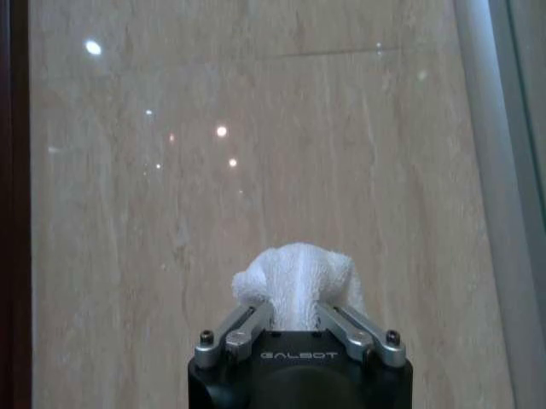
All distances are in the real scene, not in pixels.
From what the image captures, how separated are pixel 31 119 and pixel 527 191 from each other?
0.517 meters

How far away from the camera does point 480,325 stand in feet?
0.946

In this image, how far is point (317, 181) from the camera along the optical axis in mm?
301

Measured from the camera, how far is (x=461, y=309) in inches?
11.40

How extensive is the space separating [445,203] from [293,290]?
0.220 metres

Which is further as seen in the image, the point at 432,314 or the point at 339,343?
the point at 432,314

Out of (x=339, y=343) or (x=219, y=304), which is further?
(x=219, y=304)

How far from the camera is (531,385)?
0.269 metres

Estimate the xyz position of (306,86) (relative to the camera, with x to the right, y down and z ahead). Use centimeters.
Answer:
(3.3, -10.5, 31.4)

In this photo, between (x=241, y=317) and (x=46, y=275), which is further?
(x=46, y=275)

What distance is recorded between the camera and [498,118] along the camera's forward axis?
0.293 meters

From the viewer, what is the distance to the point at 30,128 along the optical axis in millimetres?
294

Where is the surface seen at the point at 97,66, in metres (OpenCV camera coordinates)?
(-0.202, -0.119, 0.306)

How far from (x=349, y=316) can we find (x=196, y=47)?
0.276 m

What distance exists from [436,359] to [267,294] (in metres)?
0.211

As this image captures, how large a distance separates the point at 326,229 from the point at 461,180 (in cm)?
15.7

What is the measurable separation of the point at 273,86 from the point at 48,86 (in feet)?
0.815

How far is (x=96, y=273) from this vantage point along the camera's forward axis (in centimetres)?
28.2

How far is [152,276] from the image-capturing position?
28.4cm

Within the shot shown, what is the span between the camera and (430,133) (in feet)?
1.022

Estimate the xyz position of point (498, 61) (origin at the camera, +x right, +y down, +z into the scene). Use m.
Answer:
(0.240, -0.120, 0.299)
